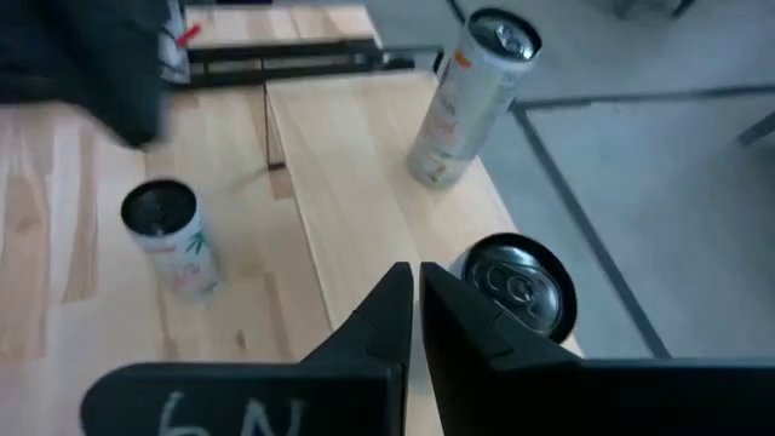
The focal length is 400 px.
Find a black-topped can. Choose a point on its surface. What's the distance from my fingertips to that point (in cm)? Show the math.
Where the fingertips would meet: at (423, 282), depth ≈ 10.9 cm
Black-topped can: at (510, 267), depth ≈ 17.6 cm
Forward = object depth - fingertip depth = 17.6 - 10.9 = 6.7 cm
Right of the fingertips ≈ 4.5 cm
Down from the fingertips ≈ 0.4 cm
Total distance = sqrt(forward^2 + right^2 + down^2) = sqrt(6.7^2 + 4.5^2 + 0.4^2) = 8.1 cm
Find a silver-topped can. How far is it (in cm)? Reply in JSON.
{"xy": [491, 61], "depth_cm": 25.8}
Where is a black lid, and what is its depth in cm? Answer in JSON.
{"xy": [160, 204], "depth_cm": 31.0}
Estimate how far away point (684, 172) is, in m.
2.010
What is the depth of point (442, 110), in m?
0.311
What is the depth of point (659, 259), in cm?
169.2
